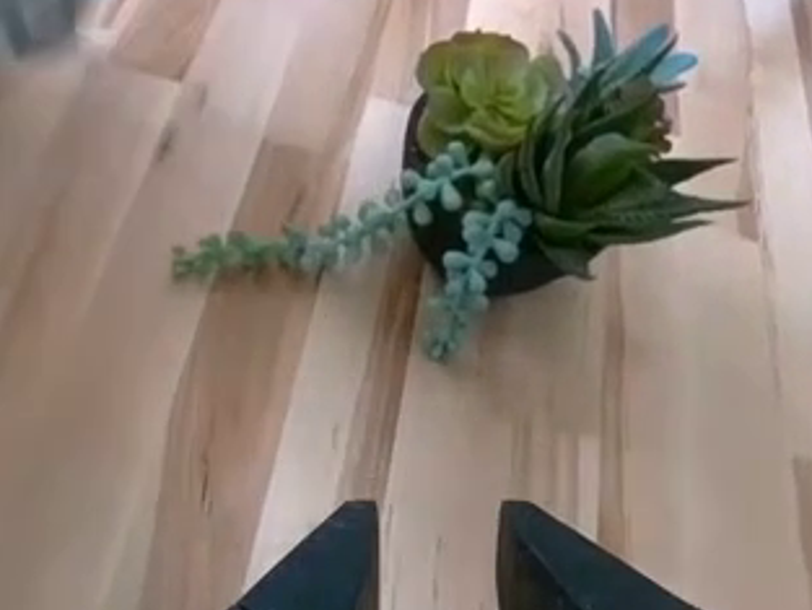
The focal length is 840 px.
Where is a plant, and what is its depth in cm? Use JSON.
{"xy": [489, 86], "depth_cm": 33.8}
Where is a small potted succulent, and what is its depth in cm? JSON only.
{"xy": [540, 177], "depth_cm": 31.3}
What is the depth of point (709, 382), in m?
0.390
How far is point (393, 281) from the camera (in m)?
0.376
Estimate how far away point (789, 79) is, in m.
0.532
